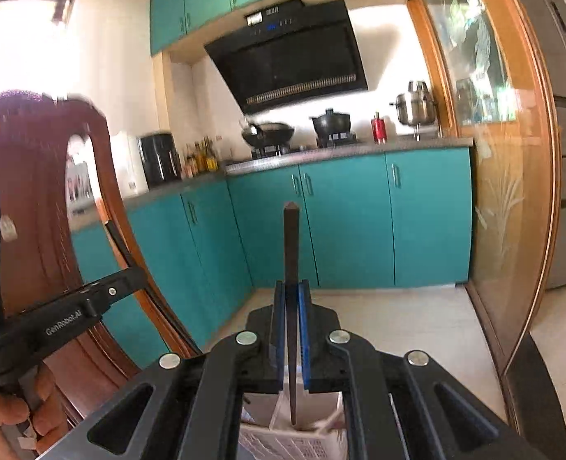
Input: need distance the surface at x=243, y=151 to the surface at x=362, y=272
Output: Looks like 1.20 m.
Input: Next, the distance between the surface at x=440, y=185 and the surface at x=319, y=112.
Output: Best guess: 0.93 m.
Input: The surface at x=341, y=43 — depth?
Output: It's 1.14 m away.
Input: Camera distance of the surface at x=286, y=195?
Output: Depth: 1.28 m.
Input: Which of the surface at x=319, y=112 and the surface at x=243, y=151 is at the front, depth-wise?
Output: Should be the surface at x=319, y=112.
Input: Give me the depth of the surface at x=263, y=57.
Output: Depth: 1.30 m.
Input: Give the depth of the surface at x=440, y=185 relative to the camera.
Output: Depth: 0.99 m.
